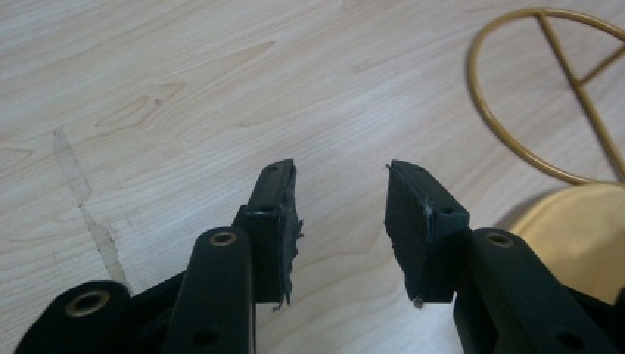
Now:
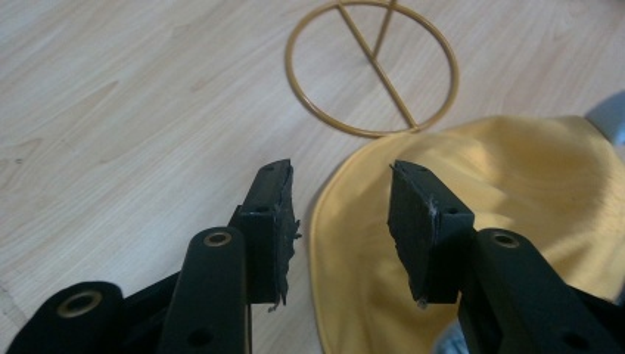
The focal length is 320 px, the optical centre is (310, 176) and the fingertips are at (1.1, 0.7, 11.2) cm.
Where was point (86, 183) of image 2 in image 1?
[219, 144]
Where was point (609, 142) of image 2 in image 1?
out of view
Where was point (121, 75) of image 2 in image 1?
[279, 37]
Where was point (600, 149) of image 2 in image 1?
out of view
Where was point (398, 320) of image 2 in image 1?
out of view
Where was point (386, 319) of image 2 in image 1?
out of view
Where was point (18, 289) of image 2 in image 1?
[125, 243]
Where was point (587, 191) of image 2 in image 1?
out of view
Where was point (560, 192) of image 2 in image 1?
out of view
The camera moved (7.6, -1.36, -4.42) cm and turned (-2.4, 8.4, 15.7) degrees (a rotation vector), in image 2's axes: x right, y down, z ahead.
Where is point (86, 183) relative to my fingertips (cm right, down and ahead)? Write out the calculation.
Same point in image 1: (219, 144)
Lens distortion: small
Without the rotation = (219, 144) rotated by (2.4, -8.4, -15.7) degrees = (158, 162)
Shift in x = 158 - 86 = 72 px
Pixels from centre = 158 - 310 = -152 px
Depth = (focal length · move right - pixels from centre · move ahead) / shift = (320 · 7.6 - (-152) · (-4.42)) / 72 = (2432 - 671.84) / 72 = 1760.16 / 72 = 24.4 cm
Right of the camera ≈ -17.3 cm
Down from the camera ≈ 0.5 cm
From the fingertips = (right, down, depth) - fingertips = (-17.3, 0.5, 24.4) - (1.1, 0.7, 11.2) = (-18.4, -0.2, 13.2) cm
Between the fingers? no
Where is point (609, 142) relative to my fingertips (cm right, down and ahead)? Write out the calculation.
Same point in image 1: out of view, so can't triangulate
Depth by eye ≈ 13.0 cm
Right of the camera ≈ 12.3 cm
Down from the camera ≈ -1.4 cm
From the fingertips = (right, down, depth) - fingertips = (12.3, -1.4, 13.0) - (1.1, 0.7, 11.2) = (11.2, -2.1, 1.8) cm
Between the fingers? no
